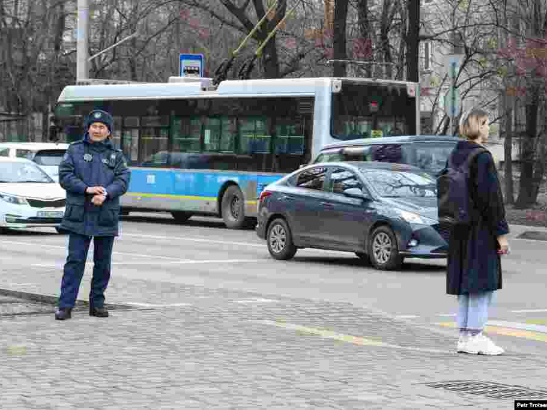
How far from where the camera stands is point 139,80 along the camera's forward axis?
175ft

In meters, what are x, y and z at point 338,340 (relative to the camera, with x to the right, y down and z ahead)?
(0.48, 1.01, 10.01)

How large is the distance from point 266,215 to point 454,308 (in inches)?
275

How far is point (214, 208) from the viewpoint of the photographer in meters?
28.9

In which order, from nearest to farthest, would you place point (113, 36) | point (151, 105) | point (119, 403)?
point (119, 403), point (151, 105), point (113, 36)

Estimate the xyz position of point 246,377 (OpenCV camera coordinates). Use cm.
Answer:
(-16, 103, 806)

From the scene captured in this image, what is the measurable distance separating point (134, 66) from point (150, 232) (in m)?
23.4

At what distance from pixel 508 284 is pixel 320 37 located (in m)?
20.8

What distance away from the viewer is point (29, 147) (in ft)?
104

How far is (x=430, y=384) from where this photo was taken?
7.88 metres

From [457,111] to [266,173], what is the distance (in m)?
4.20

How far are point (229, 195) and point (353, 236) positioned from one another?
10487mm

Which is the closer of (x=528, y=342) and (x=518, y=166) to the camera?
(x=528, y=342)

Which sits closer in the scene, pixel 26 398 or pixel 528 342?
pixel 26 398

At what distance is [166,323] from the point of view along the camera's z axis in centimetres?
1071

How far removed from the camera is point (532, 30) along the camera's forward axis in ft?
112

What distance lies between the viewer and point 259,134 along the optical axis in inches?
1098

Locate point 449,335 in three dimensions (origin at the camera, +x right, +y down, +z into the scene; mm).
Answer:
(1434, 1062, 10974)

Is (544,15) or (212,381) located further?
(544,15)

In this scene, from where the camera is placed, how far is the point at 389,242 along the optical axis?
17.8m

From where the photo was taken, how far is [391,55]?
36369mm

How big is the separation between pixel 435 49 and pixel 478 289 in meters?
41.1

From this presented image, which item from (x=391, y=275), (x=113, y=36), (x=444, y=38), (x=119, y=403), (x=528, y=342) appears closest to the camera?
(x=119, y=403)
